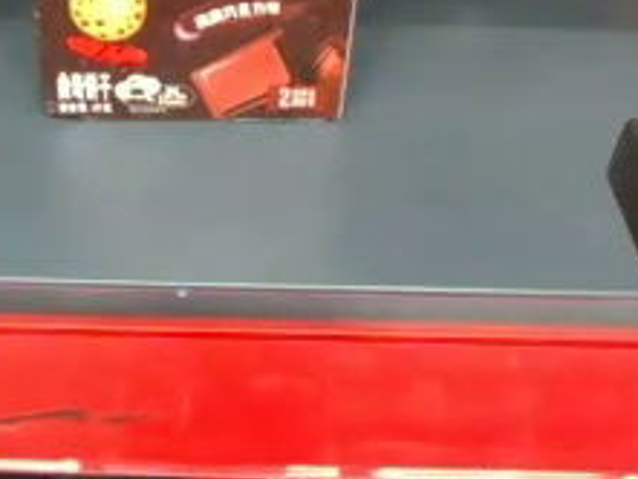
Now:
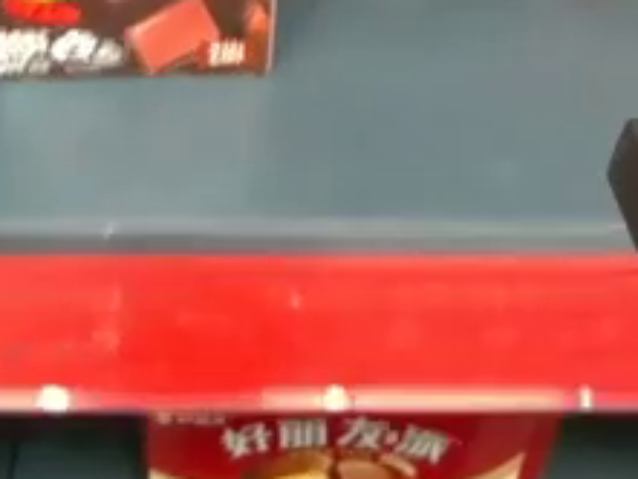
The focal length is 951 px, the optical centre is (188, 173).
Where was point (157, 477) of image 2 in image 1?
out of view
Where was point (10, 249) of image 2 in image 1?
[75, 307]
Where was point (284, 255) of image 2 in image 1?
[365, 320]
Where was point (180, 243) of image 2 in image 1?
[254, 305]
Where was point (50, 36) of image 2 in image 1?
[114, 76]
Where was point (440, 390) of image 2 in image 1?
[526, 466]
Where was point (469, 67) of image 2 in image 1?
[550, 116]
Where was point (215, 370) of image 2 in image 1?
[287, 439]
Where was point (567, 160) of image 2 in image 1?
out of view
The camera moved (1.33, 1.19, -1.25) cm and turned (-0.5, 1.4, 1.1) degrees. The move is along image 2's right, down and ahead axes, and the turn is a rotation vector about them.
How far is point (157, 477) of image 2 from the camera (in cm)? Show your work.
In image 1: out of view, so can't triangulate
Depth by eye ≈ 62.9 cm
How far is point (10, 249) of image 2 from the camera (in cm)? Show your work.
In image 1: (75, 307)
Lens distortion: small
Corrected for the turn = (75, 307) rotated by (0.5, -1.4, -1.1) degrees = (54, 301)
Disparity in y = 301 - 249 = 52 px
Pixels from centre = 301 - 173 = 128 px
Depth = (focal length × move down - pixels from centre × move ahead) / disparity = (951 × 1.19 - 128 × (-1.25)) / 52 = (1131.69 - (-160)) / 52 = 1291.69 / 52 = 24.8 cm
